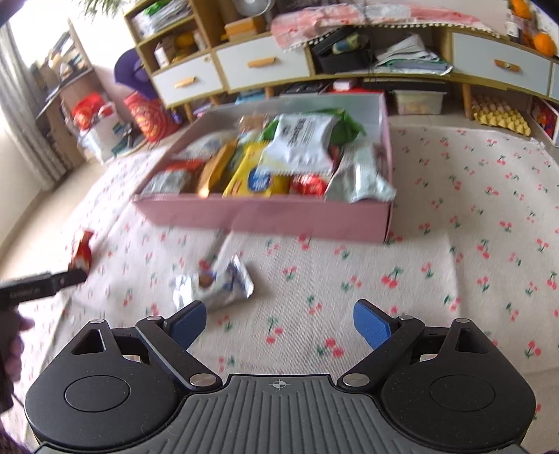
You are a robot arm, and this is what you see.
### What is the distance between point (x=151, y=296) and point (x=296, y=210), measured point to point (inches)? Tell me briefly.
My estimate is 5.8 inches.

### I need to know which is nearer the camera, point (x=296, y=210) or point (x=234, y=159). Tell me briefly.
Looks like point (x=296, y=210).

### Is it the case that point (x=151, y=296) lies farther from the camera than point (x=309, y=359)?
Yes

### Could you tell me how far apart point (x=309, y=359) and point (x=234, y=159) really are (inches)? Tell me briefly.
Around 8.0 inches.

